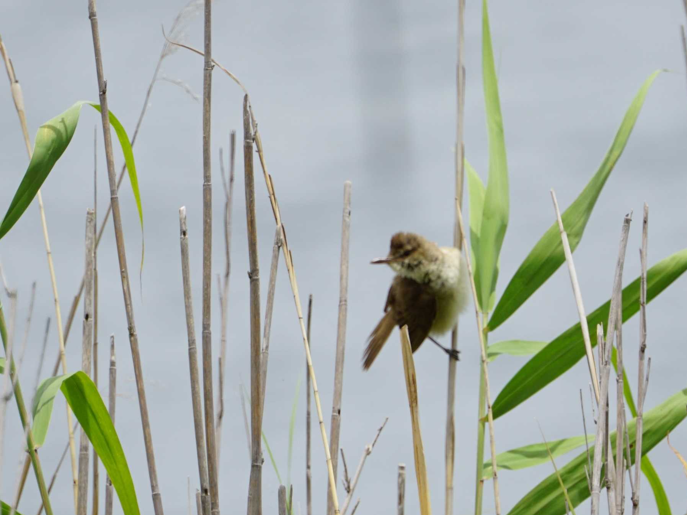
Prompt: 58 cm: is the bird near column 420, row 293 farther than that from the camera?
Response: Yes.

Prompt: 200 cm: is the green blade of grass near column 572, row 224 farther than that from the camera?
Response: No.

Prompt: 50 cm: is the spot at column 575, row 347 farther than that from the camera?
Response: Yes.

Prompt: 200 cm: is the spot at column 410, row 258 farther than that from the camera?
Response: No.

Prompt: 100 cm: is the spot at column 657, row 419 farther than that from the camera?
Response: No.

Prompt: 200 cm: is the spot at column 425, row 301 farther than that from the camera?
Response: No.

